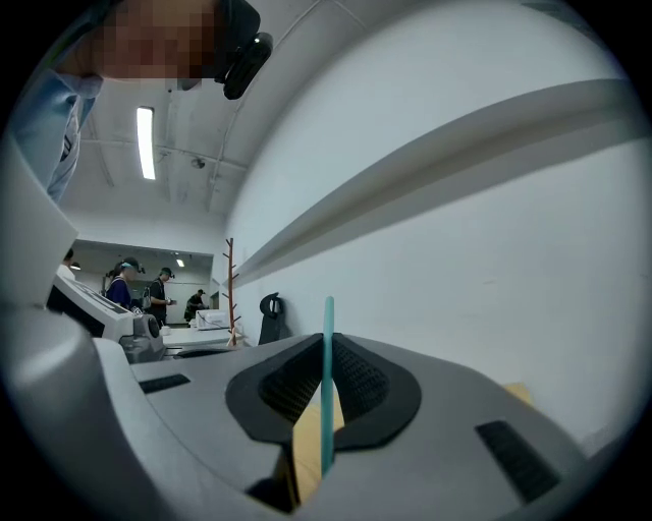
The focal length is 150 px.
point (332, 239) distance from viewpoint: 760 millimetres
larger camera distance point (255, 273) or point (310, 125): point (255, 273)
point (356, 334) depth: 612 millimetres
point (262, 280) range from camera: 1417 millimetres
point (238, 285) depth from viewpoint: 2126 millimetres
